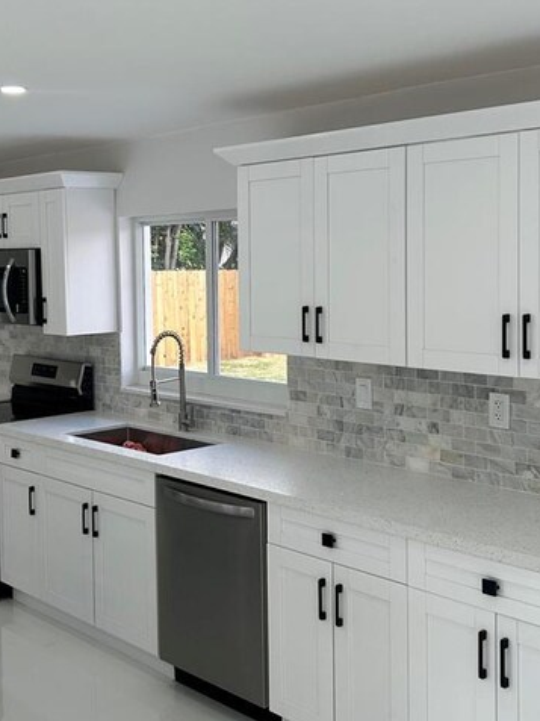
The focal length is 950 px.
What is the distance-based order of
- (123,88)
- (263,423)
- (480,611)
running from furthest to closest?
(263,423), (123,88), (480,611)

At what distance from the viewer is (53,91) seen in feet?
11.4

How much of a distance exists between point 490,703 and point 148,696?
1587 mm

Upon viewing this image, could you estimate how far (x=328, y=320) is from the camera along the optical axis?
3.62m

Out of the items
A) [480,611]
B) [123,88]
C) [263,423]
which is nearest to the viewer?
[480,611]

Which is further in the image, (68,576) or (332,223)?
(68,576)

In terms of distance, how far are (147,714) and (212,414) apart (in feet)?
4.62

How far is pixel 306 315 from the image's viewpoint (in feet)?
12.1

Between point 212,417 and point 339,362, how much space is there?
0.85 m

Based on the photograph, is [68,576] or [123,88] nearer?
[123,88]

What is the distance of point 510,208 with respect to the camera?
3.01 meters

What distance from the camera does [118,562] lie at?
417 cm

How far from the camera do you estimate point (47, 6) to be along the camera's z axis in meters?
2.38

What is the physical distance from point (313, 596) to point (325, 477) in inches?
18.8

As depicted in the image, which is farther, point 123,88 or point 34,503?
point 34,503

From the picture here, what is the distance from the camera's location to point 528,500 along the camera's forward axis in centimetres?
334

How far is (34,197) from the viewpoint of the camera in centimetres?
498

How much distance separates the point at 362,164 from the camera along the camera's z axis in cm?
341

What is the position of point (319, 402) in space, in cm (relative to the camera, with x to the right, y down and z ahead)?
(21, 17, 410)

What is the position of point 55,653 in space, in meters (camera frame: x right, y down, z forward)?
(-0.98, 1.33, 4.32)

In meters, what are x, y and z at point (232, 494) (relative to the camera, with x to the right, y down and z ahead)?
(-0.15, 0.50, 3.62)

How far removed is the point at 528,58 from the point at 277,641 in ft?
7.21

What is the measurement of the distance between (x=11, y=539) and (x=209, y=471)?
1611mm
